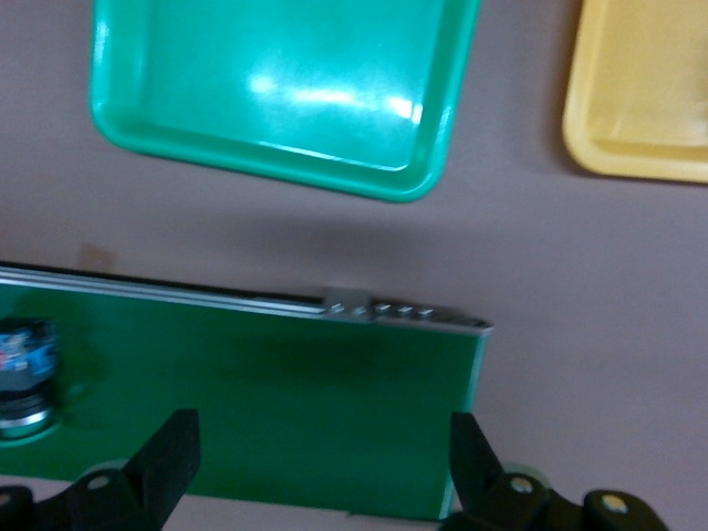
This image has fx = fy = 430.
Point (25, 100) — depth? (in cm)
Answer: Approximately 32.1 cm.
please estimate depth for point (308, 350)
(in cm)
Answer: Approximately 28.8 cm.
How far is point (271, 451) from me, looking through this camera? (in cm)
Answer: Approximately 30.3 cm.
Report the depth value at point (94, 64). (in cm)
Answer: Approximately 29.1 cm.
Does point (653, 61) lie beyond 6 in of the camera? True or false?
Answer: True.
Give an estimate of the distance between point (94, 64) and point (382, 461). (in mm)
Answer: Approximately 343 mm.
